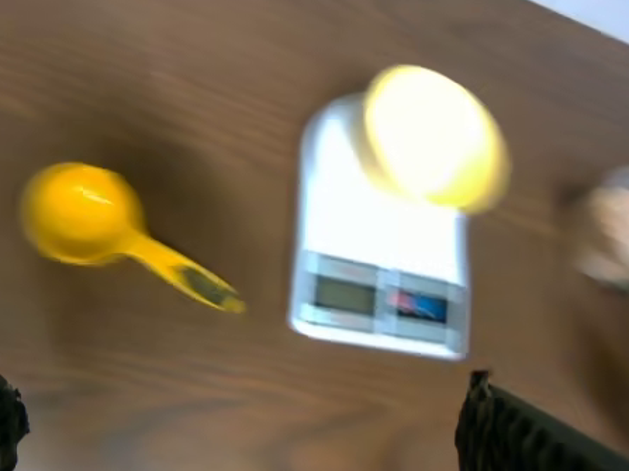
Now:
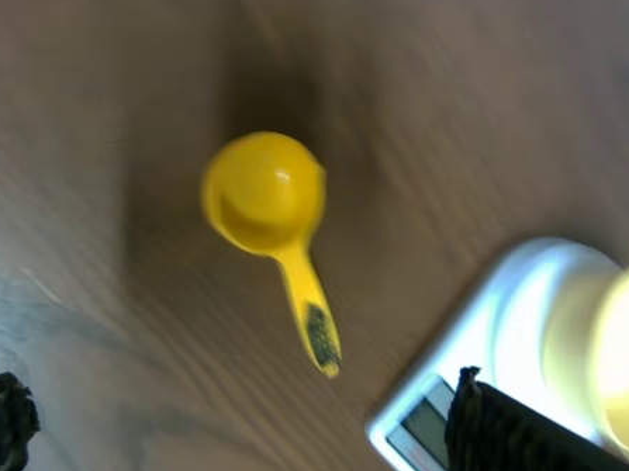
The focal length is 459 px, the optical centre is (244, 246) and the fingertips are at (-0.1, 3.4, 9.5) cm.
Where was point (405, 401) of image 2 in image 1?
[301, 286]
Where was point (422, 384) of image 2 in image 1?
[305, 266]
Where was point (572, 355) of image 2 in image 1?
[375, 167]
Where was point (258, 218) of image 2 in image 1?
[92, 234]
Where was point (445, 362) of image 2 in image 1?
[308, 239]
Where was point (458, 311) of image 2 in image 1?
[296, 199]
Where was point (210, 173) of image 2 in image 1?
[31, 226]
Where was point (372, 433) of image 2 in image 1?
[296, 326]
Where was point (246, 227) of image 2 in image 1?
[89, 246]
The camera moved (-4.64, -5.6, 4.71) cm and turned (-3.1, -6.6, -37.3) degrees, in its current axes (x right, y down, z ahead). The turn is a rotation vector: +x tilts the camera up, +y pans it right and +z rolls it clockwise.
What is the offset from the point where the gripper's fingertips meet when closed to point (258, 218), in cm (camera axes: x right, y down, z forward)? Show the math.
Match in image 1: (92, 234)
Lens distortion: small
Corrected for the turn = (92, 234) rotated by (3.1, 6.6, 37.3) degrees = (189, 140)
Parallax in y = 140 - 218 = -78 px
Pixels from centre = 140 - 246 = -106 px
Depth = (focal length × move down - pixels from centre × move ahead) / parallax = (459 × (-5.6) - (-106) × 4.71) / (-78) = (-2570.4 - (-499.26)) / (-78) = -2071.14 / (-78) = 26.6 cm
Right of the camera = (x - centre x) × depth / focal length = (258 - 244) × 26.6 / 459 = 0.8 cm
Down from the camera = (y - centre y) × depth / focal length = (218 - 246) × 26.6 / 459 = -1.6 cm
Offset = (right, down, depth) - fingertips = (0.8, -1.6, 26.6) - (-0.1, 3.4, 9.5) = (0.9, -5.0, 17.1) cm
Between the fingers? no
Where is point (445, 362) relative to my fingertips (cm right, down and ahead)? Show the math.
Match in image 1: (308, 239)
Lens distortion: small
Corrected for the turn = (308, 239) rotated by (3.1, 6.6, 37.3) degrees = (358, 273)
Parallax in y = 273 - 362 = -89 px
Pixels from centre = 273 - 246 = 27 px
Depth = (focal length × move down - pixels from centre × move ahead) / parallax = (459 × (-5.6) - 27 × 4.71) / (-89) = (-2570.4 - 127.17) / (-89) = -2697.57 / (-89) = 30.3 cm
Right of the camera = (x - centre x) × depth / focal length = (445 - 244) × 30.3 / 459 = 13.3 cm
Down from the camera = (y - centre y) × depth / focal length = (362 - 246) × 30.3 / 459 = 7.7 cm
Offset = (right, down, depth) - fingertips = (13.3, 7.7, 30.3) - (-0.1, 3.4, 9.5) = (13.4, 4.3, 20.8) cm
Between the fingers? no
